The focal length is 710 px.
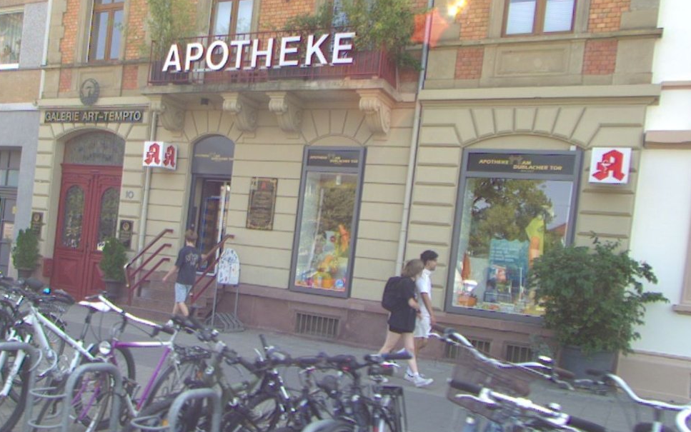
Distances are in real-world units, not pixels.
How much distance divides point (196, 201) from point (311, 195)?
279cm

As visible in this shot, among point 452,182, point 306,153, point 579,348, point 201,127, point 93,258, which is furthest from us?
point 93,258

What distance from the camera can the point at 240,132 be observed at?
14.5 metres

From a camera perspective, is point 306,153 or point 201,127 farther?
point 201,127

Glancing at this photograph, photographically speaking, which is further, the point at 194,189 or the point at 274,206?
the point at 194,189

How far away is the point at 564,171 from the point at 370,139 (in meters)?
3.36

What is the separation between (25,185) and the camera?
16.7 m

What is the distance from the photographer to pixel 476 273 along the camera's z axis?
13.3m

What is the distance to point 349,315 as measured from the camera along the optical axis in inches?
522

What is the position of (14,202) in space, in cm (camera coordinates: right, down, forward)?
(-871, -40, 1757)

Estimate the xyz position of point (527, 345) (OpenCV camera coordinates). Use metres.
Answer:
(2.91, 2.07, 12.08)

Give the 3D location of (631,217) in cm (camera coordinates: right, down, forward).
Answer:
(428, 6, 1176)

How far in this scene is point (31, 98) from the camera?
55.5ft

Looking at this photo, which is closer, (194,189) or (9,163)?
(194,189)

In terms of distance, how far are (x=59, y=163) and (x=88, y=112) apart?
157 cm

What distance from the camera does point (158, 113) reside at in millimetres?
14380

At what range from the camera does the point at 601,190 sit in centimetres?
1193

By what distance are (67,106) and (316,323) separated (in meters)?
7.83

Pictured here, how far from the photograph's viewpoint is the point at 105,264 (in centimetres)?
1470

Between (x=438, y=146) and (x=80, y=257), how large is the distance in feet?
28.4

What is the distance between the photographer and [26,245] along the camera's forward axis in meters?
15.7

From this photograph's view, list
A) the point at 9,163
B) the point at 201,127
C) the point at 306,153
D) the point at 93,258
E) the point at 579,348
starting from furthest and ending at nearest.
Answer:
the point at 9,163 → the point at 93,258 → the point at 201,127 → the point at 306,153 → the point at 579,348

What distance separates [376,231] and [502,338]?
283 centimetres
